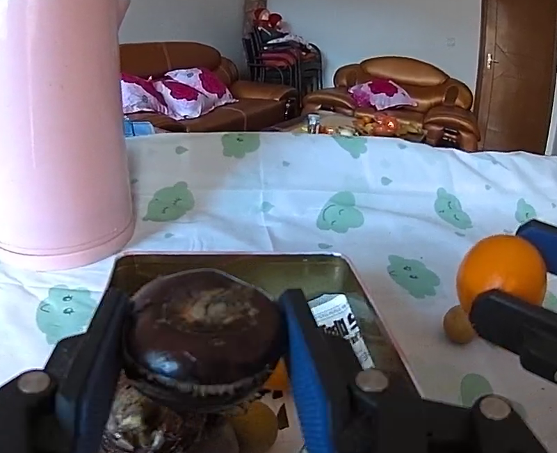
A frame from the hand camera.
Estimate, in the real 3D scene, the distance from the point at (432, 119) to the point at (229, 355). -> About 346.7 cm
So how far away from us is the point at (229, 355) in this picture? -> About 9.4 cm
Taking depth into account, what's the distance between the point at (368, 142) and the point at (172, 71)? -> About 287.0 cm
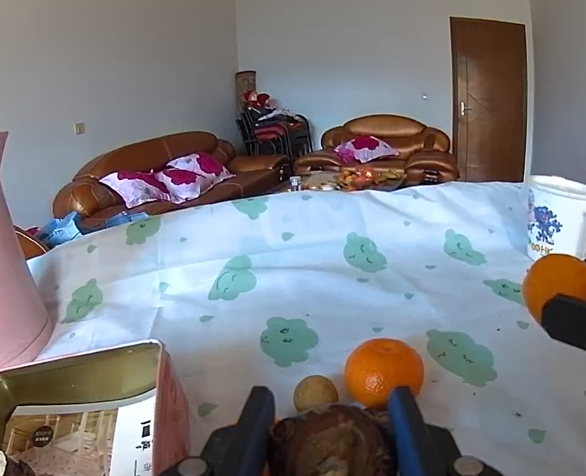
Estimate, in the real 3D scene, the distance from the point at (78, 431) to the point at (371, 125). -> About 386.1 cm
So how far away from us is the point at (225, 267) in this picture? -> About 38.9 cm
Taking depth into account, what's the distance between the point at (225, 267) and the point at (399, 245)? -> About 19.7 cm
